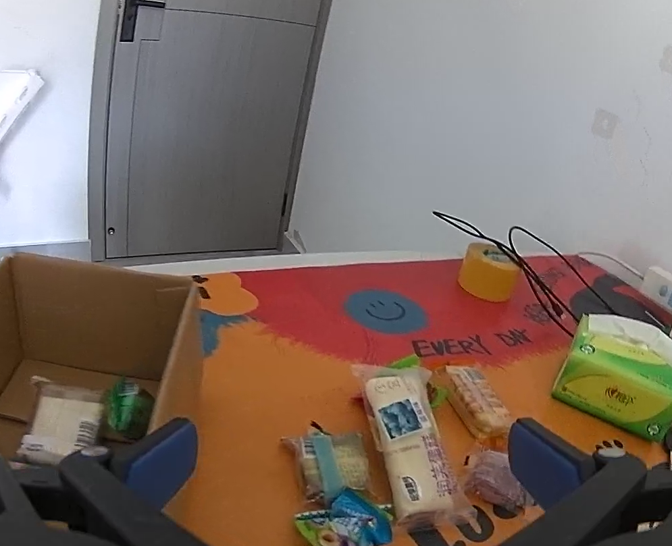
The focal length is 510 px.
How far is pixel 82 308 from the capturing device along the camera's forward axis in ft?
1.14

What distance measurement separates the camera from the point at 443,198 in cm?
132.9

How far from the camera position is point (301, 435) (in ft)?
1.23

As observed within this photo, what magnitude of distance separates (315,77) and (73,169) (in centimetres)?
103.2

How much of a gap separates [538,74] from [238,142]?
1297 millimetres

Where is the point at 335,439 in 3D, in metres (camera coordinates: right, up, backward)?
(-0.001, -0.120, -0.350)

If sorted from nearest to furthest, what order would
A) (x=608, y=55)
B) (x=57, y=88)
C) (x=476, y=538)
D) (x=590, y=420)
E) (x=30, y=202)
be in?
(x=476, y=538), (x=590, y=420), (x=608, y=55), (x=57, y=88), (x=30, y=202)

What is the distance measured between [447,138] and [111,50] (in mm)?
1226

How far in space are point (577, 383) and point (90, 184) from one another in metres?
1.83

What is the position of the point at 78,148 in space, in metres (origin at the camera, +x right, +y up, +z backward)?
(-0.969, 0.479, -1.683)

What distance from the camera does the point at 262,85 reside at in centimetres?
190.5

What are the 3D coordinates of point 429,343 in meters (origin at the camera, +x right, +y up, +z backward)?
(0.099, -0.074, -0.522)

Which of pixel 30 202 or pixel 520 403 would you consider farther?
pixel 30 202

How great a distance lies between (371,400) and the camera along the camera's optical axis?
14.51 inches

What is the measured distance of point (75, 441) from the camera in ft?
0.90

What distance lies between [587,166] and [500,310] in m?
0.50

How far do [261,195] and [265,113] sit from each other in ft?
1.19

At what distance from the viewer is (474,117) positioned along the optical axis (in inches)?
47.13

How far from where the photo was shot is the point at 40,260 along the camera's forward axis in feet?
1.08

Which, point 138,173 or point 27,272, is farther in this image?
point 138,173

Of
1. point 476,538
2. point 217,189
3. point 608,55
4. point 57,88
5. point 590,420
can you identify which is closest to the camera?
point 476,538

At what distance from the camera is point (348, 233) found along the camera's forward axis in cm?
178.7

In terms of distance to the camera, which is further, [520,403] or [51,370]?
[520,403]
